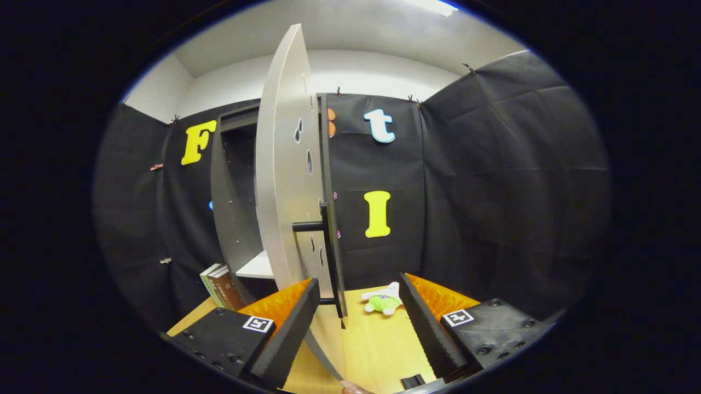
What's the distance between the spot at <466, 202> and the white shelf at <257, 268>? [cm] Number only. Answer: 100.4
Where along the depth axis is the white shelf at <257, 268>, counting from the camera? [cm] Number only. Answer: 52.9
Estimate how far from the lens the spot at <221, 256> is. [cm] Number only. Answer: 77.7
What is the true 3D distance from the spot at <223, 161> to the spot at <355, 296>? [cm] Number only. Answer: 85.7
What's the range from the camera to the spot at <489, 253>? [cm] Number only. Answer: 67.1
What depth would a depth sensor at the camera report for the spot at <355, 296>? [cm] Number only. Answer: 75.6
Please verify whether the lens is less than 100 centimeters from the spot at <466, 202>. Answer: yes
